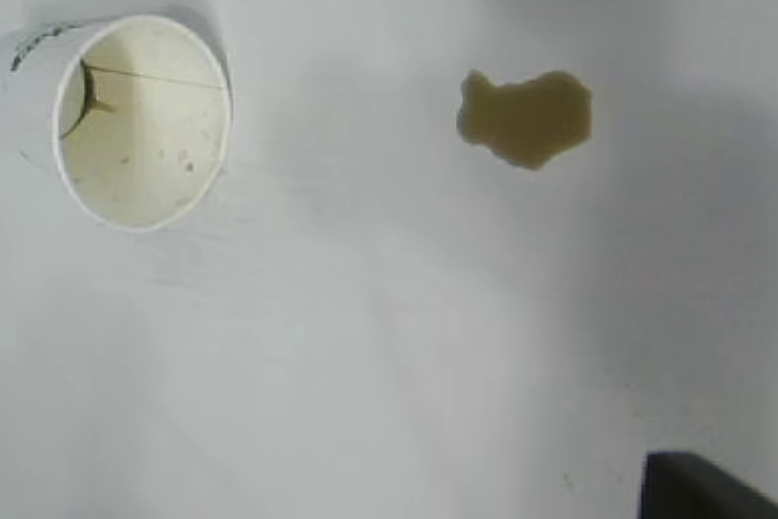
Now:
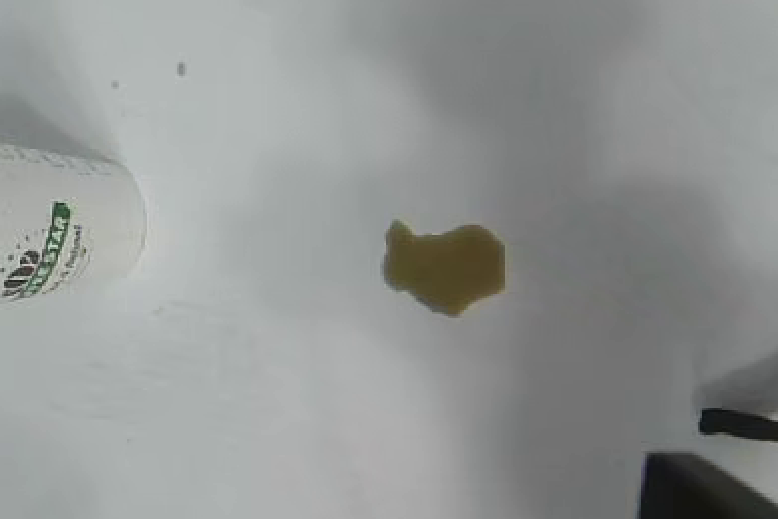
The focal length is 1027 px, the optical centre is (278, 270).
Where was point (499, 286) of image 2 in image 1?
[583, 137]
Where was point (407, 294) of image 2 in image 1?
[483, 149]
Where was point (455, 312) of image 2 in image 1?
[534, 167]
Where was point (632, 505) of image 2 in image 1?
[720, 361]
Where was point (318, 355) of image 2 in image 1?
[388, 213]
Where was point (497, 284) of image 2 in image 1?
[581, 135]
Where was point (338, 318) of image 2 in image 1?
[410, 175]
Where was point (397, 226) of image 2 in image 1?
[474, 76]
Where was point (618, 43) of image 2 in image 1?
out of view
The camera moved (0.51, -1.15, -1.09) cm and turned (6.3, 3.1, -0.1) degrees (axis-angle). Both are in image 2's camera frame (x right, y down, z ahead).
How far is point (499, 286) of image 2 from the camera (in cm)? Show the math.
Match in image 1: (583, 137)
Lens distortion: small
With the camera's turn undone = (583, 137) rotated by (-6.3, -3.1, 0.1) degrees = (521, 252)
Shift in y = 252 - 286 = -34 px
Pixels from centre = 252 - 270 = -18 px
Depth = (focal length · move down - pixels from centre · move ahead) / shift = (1027 · (-1.15) - (-18) · (-1.09)) / (-34) = (-1181.05 - 19.62) / (-34) = -1200.67 / (-34) = 35.3 cm
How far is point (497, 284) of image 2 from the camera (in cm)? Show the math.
Match in image 1: (581, 135)
Lens distortion: small
With the camera's turn undone = (581, 135) rotated by (-6.3, -3.1, 0.1) degrees = (519, 250)
Shift in y = 250 - 284 = -34 px
Pixels from centre = 250 - 270 = -20 px
Depth = (focal length · move down - pixels from centre · move ahead) / shift = (1027 · (-1.15) - (-20) · (-1.09)) / (-34) = (-1181.05 - 21.8) / (-34) = -1202.85 / (-34) = 35.4 cm
